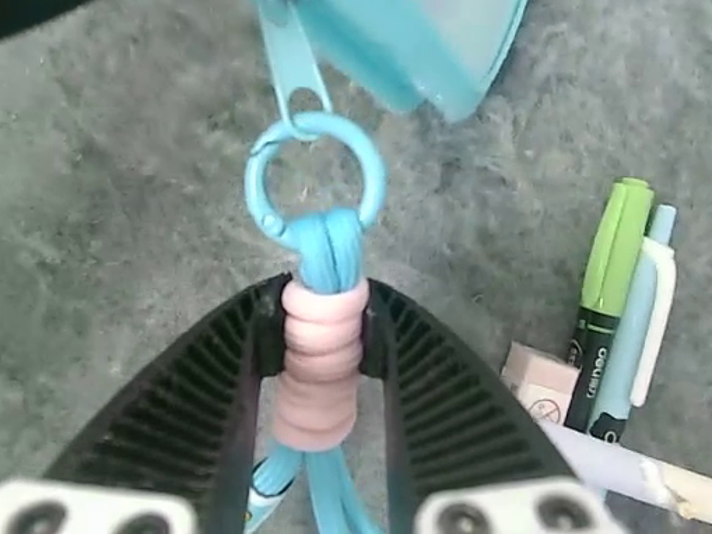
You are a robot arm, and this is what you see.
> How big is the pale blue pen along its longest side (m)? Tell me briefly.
0.071 metres, roughly.
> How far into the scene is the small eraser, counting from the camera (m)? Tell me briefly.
About 0.177 metres.
